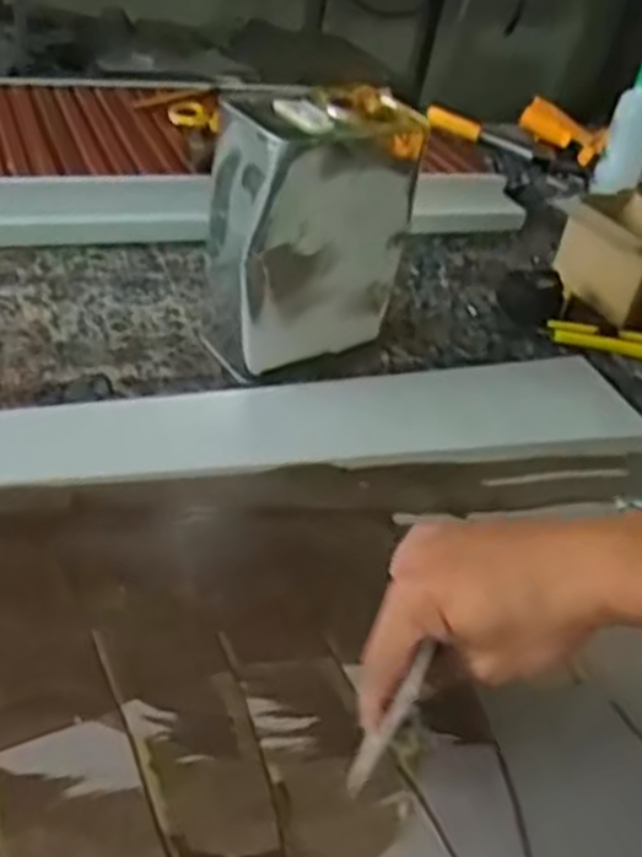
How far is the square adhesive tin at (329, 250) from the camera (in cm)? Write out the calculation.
Edge pixels: (320, 87), (320, 357)
Physical size ≈ 24.1 cm
Apparent size = 357 − 87 = 270 px
Focal length ≈ 910 px
Depth = focal length × physical size ÷ apparent size = 910 × 24.1 ÷ 270 = 81.2 cm
